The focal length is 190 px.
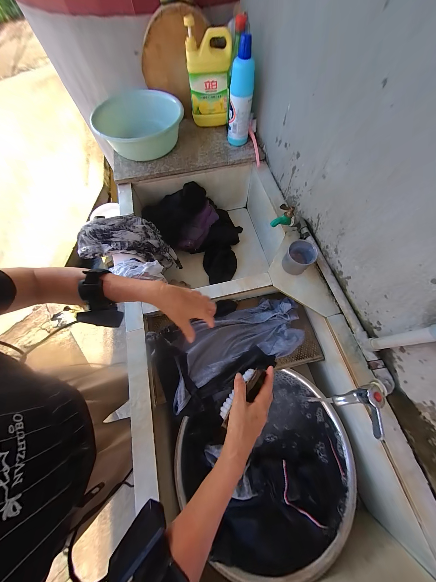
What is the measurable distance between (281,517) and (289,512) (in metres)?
0.018

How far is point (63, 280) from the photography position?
0.296 meters

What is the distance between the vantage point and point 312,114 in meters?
0.418

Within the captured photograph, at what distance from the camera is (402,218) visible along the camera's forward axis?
285 mm

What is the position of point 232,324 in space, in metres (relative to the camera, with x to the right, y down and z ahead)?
(0.039, 0.091, 0.498)

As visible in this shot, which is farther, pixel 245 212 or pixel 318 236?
pixel 245 212

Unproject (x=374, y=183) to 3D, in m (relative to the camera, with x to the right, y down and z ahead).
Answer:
(0.267, -0.184, 0.317)

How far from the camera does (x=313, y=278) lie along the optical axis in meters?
0.499

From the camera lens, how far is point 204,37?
54.6cm

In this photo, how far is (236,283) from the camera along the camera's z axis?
0.502m

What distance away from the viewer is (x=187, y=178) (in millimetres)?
671

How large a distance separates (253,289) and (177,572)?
45.5cm

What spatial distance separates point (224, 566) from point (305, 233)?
2.454 ft

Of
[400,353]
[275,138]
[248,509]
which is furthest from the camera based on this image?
[275,138]

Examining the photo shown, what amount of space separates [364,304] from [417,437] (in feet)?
0.828

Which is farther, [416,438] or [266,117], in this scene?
[266,117]

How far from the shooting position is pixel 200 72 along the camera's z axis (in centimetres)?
59.9

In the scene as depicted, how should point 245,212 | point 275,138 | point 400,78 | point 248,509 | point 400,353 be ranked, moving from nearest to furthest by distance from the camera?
point 400,78
point 400,353
point 248,509
point 275,138
point 245,212

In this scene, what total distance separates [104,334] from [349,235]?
135.2 cm

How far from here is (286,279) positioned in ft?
1.643

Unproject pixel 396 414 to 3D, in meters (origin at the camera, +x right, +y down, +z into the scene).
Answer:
(0.360, 0.248, 0.373)

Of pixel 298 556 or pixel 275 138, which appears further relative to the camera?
pixel 275 138

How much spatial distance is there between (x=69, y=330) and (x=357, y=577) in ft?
4.992
